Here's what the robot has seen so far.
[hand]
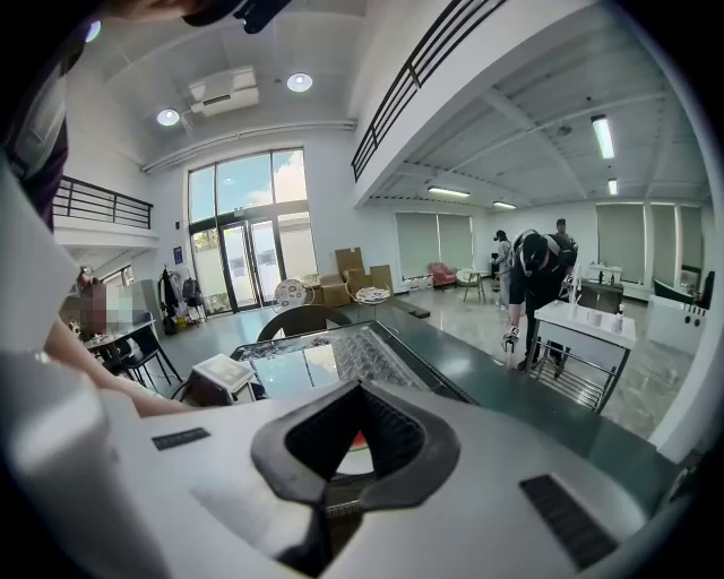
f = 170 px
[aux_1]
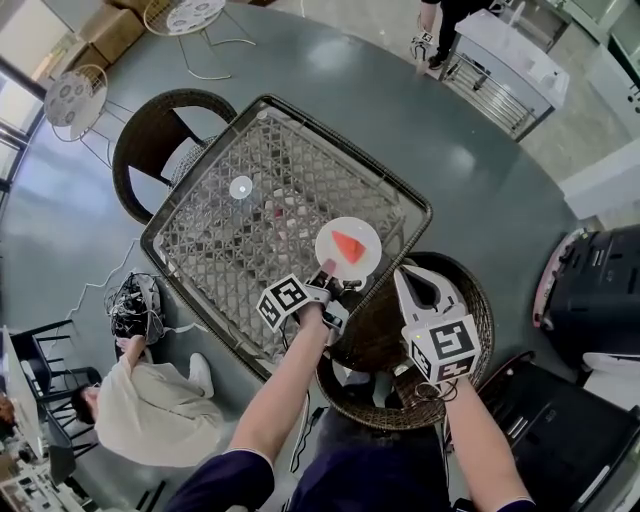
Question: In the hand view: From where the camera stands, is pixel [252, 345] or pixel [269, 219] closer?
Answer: pixel [252, 345]

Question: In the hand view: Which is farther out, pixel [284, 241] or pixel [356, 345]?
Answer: pixel [284, 241]

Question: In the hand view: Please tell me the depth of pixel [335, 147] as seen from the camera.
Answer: 11.1ft

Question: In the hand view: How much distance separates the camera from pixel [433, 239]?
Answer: 15.1ft

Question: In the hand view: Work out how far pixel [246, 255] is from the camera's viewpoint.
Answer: 11.8ft

